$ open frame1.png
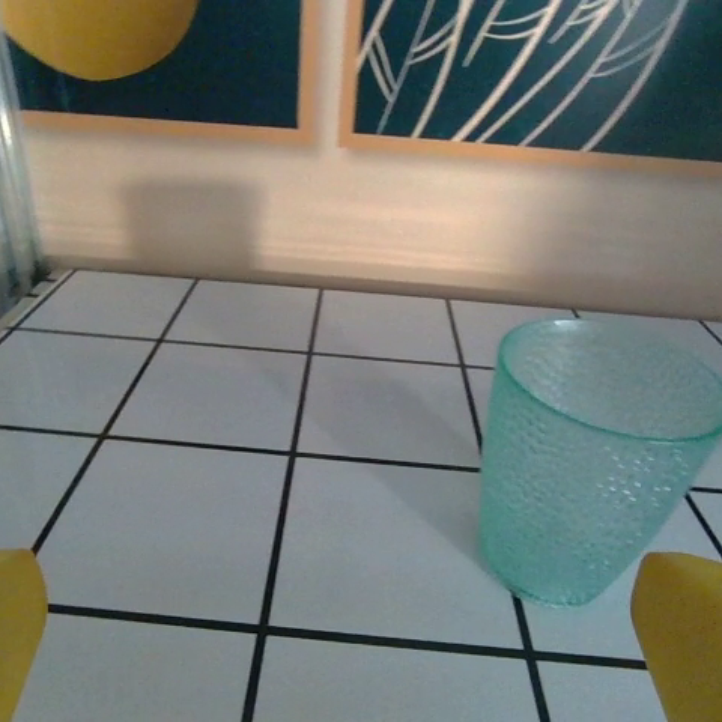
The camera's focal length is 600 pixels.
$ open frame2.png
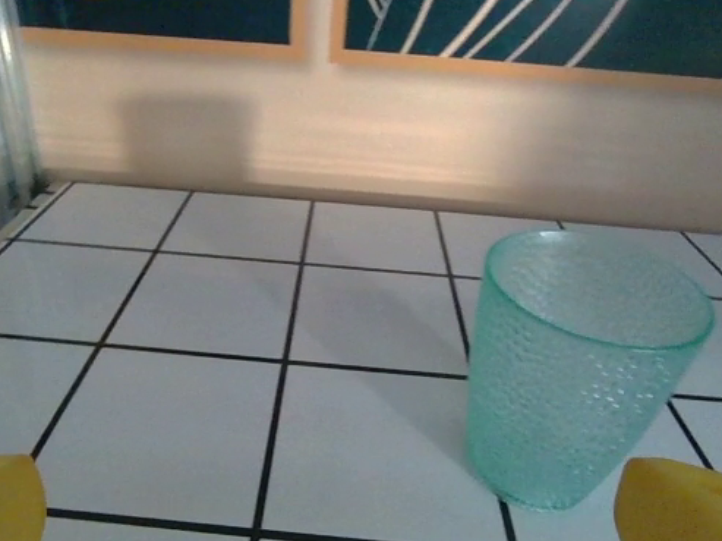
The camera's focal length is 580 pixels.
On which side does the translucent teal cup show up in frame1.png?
Right.
